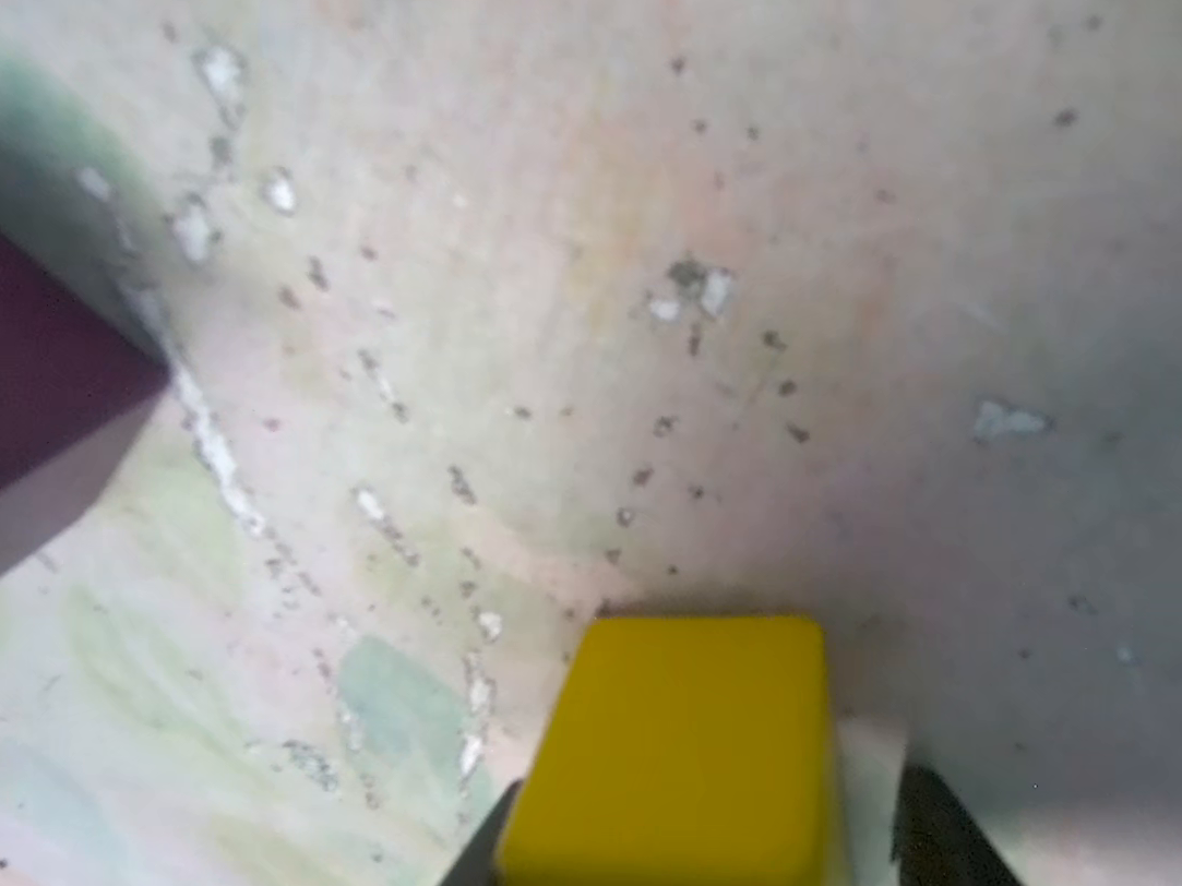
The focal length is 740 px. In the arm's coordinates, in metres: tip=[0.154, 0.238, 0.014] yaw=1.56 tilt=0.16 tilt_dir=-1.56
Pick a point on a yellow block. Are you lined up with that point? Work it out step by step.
Yellow block: at (670, 865)
Where the gripper would land: (708, 773)
Error right in the picture ≈ 0.001 m
Error up in the picture ≈ 0.024 m (as if seen from straight overhead; perspective puts the point's pixel below the landing spot)
Picture right, in the arm's axes = (cos(yaw), sin(yaw)) = (cos(1.56), sin(1.56)) = (0.011, 1.000)
Picture up, in the arm's axes = (-sin(yaw), cos(yaw)) = (-1.000, 0.011)
Move = error right * picture right + error up * picture up = 0.001 * (0.011, 1.000) + 0.024 * (-1.000, 0.011) = (-0.024, 0.001) m
New position = tip + move = (0.154, 0.238) + (-0.024, 0.001) = (0.130, 0.239) m
Length of the move = sqrt((-0.024)^2 + 0.001^2) = 0.024 m
Lined up (within 0.02 m)? 0.024 >= 0.02, so no
